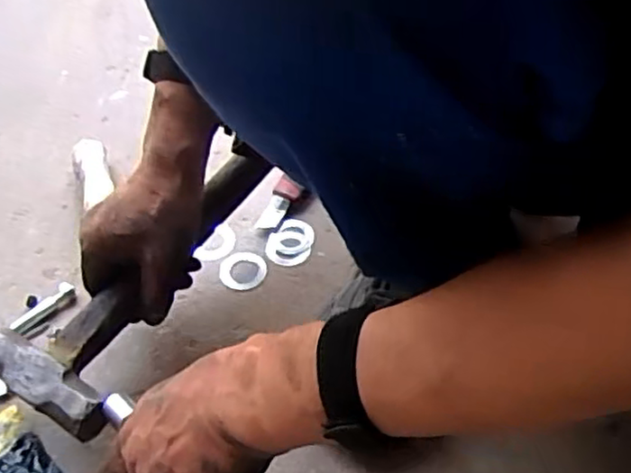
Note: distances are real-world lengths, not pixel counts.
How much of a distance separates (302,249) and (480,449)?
0.242 metres

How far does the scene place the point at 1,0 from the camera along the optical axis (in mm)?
904

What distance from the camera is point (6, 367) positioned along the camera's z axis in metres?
0.466

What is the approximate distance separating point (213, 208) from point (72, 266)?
0.505ft

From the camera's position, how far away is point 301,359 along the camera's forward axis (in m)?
0.308

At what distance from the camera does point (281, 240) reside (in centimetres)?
61.4

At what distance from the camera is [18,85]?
0.793m

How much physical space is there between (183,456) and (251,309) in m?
0.222

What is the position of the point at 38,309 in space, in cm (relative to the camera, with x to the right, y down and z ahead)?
(-23.1, 6.6, 57.1)

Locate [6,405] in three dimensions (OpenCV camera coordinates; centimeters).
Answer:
(-23.6, 13.4, 51.4)

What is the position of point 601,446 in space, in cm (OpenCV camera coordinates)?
(21.5, 15.8, 46.1)

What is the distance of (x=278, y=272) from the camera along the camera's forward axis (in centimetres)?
59.0

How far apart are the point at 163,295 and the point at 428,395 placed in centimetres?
29.1

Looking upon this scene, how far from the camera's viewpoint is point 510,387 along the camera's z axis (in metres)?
0.237

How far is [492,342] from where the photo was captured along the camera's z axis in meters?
0.248

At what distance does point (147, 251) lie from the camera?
0.487m
